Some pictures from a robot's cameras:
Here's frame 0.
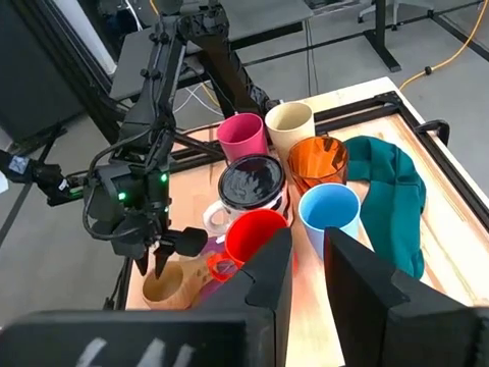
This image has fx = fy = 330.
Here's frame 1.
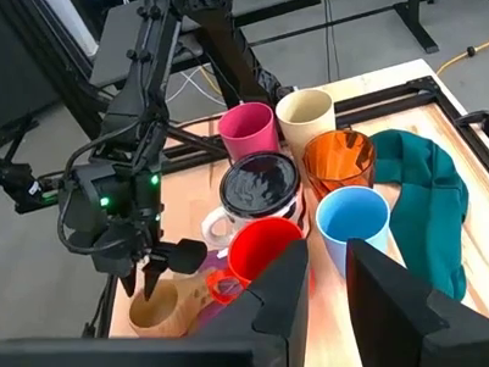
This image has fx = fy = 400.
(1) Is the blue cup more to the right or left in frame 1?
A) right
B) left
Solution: A) right
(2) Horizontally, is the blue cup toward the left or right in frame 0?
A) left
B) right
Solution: B) right
